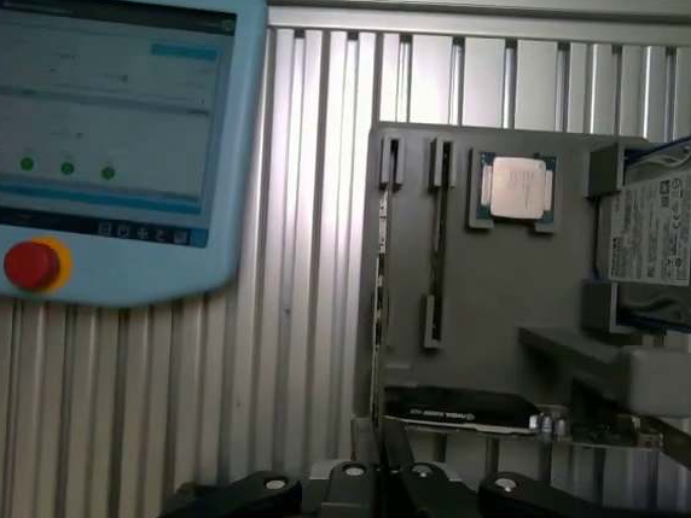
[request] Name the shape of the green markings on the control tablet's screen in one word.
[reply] Circles
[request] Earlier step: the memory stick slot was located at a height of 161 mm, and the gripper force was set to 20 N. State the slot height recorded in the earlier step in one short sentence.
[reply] The slot height was recorded as 161 mm.
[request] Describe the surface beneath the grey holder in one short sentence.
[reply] It is a silvery metal surface with long parallel grooves.
[request] Along the viewing direction, how far away is the pale blue control tablet near (100, 139)?
[reply] The camera is 32.3 centimetres from the pale blue control tablet near (100, 139).
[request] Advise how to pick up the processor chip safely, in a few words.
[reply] Hold it gently by its edges.
[request] Is the hard drive near (660, 223) farther from the camera than the processor chip near (517, 187)? (Y/N)
[reply] N
[request] Estimate depth: the red button near (33, 263).
[reply] The red button near (33, 263) sits about 29.4 centimetres away.
